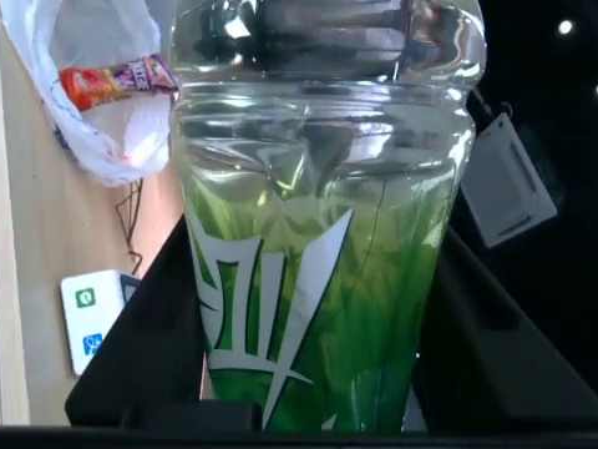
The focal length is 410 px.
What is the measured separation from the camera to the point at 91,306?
38.1cm

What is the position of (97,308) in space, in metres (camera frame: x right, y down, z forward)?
(-0.193, 0.081, 0.382)

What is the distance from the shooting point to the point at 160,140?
2.303 ft

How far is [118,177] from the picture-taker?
627 millimetres

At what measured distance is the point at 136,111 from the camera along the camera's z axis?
2.339 ft

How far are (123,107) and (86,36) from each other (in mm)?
132

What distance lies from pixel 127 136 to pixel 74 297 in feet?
1.28

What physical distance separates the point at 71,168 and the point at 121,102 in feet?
0.60

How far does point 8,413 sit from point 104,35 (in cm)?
63.0

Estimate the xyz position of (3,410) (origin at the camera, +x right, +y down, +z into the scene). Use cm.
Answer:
(-20.7, 13.0, 27.4)

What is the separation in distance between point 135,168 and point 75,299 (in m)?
0.33

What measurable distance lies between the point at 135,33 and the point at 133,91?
97mm

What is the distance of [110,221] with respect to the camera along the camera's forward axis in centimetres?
74.6

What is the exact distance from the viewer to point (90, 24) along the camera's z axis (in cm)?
67.3

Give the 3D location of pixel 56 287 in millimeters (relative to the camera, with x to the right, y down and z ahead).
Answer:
(-250, 65, 408)

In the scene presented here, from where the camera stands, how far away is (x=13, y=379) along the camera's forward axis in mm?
294

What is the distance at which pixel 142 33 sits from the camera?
2.200ft

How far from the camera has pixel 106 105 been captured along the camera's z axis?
70.1 centimetres
